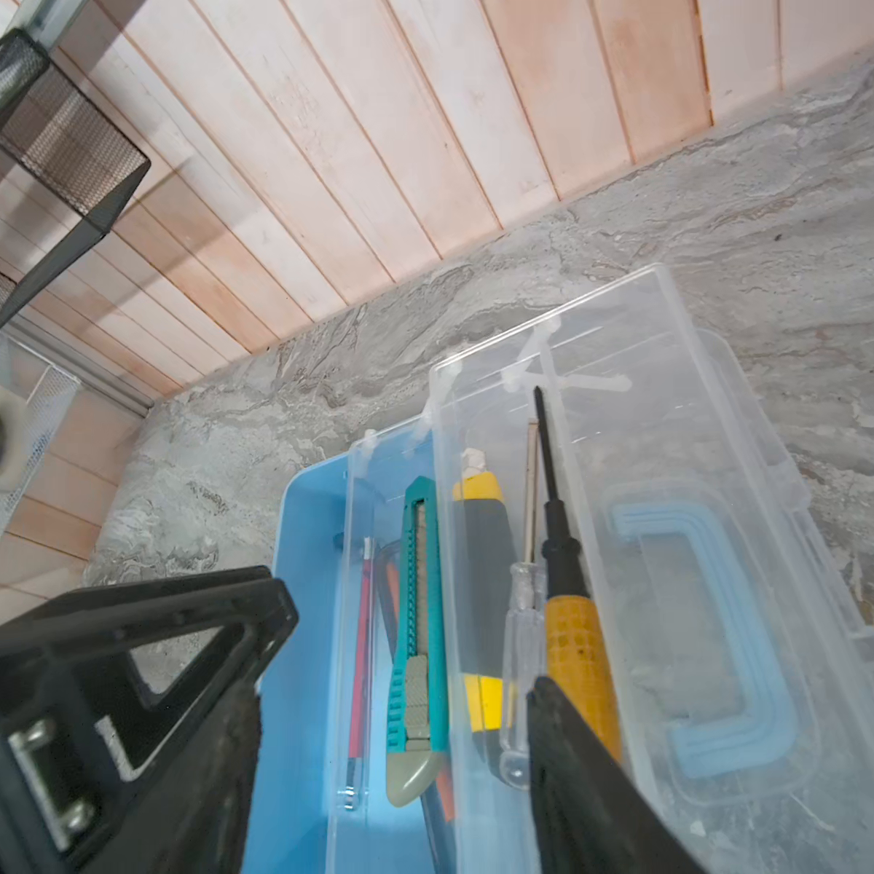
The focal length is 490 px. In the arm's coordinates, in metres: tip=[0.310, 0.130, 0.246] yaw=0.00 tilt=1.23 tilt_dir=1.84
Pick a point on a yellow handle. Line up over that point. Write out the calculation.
Yellow handle: pixel (580, 668)
Spot straight below the gripper: (654, 787)
Error right in the picture ≈ 0.012 m, ignoring height (the point only appears left of the landing spot because of the viewpoint)
Error up in the picture ≈ 0.025 m
Picture right, in the arm's axes = (cos(yaw), sin(yaw)) = (cos(0.00), sin(0.00)) = (1.000, 0.000)
Picture up, in the arm's axes = (-sin(yaw), cos(yaw)) = (0.000, 1.000)
Move = error right · picture right + error up · picture up = 0.012 · (1.000, 0.000) + 0.025 · (0.000, 1.000) = (0.012, 0.025) m
Target = tip + move = (0.310, 0.130) + (0.012, 0.025) = (0.322, 0.155) m
Length of the move = √(0.012² + 0.025²) = 0.028 m
Lined up before the move (within 0.02 m)? 0.028 ≥ 0.02, so no
